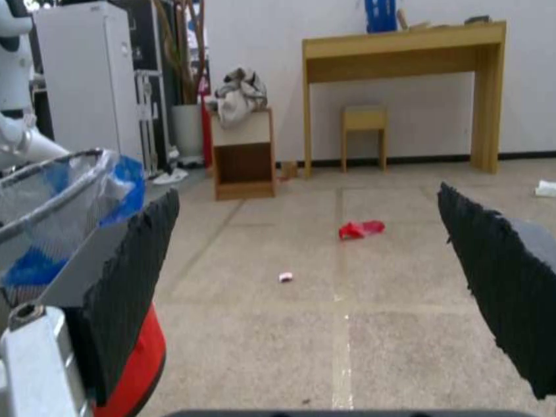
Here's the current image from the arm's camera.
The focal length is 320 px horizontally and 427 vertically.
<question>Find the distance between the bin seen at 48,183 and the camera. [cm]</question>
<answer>approx. 50.5 centimetres</answer>
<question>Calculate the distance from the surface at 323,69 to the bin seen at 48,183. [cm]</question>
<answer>approx. 235.8 centimetres</answer>
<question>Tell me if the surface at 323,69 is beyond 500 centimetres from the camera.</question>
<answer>no</answer>
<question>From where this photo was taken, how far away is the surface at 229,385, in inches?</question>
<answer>approx. 28.6 inches</answer>
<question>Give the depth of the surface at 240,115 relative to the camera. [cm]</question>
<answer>approx. 196.8 centimetres</answer>
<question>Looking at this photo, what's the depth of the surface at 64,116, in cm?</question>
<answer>approx. 237.3 centimetres</answer>
